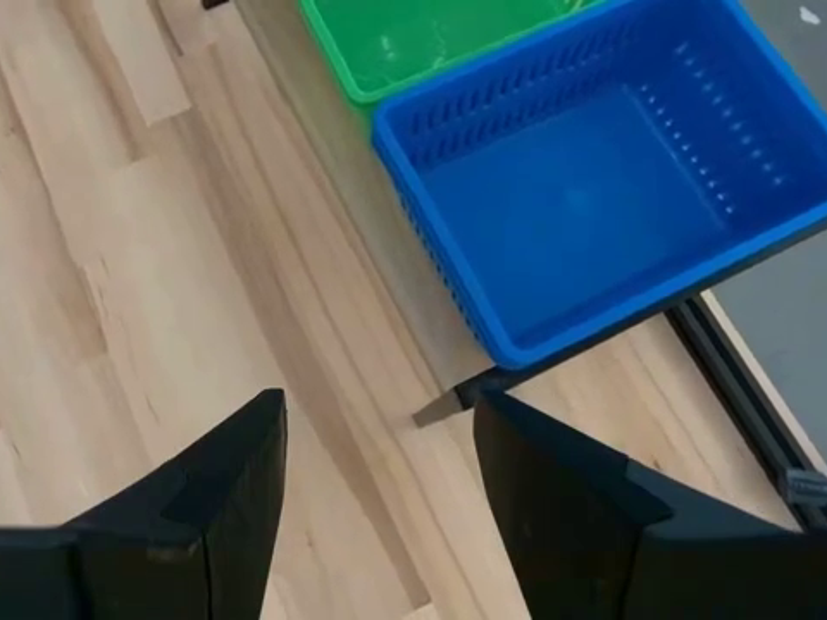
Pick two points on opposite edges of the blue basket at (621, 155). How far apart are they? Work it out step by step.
Physical size: about 15.6 cm
Edges: (429, 250), (791, 73)
Size in the image = sqrt((791 - 429)^2 + (250 - 73)^2) = 403 px
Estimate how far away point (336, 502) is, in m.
0.393
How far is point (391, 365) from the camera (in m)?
0.415
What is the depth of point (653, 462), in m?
0.395
